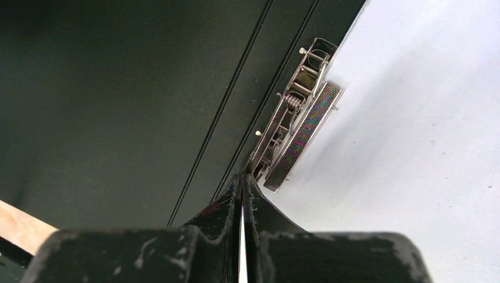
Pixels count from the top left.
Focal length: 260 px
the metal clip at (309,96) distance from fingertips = 7.6 centimetres
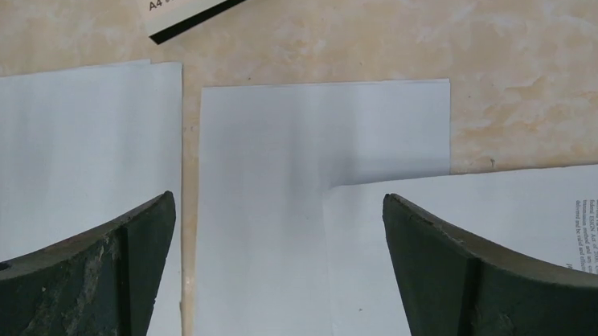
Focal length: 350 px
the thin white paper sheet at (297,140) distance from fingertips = 15.1 centimetres
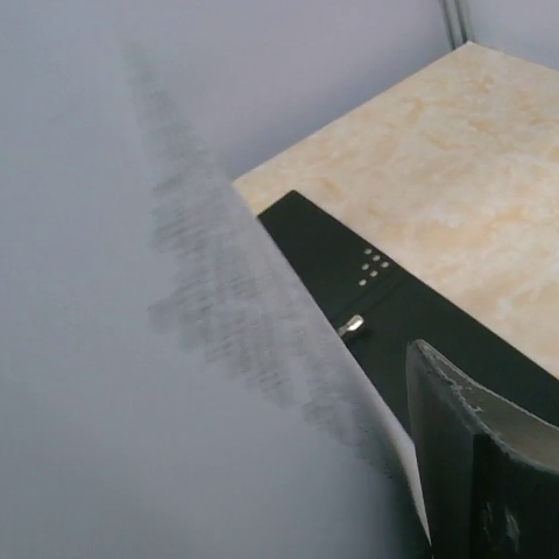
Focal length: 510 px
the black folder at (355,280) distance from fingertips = 36.9 centimetres
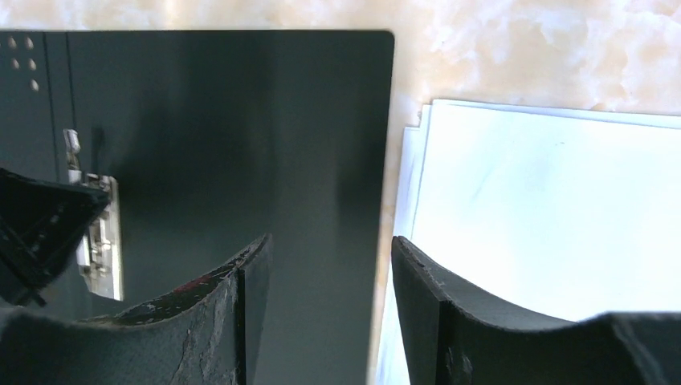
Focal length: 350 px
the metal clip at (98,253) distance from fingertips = 22.8 centimetres
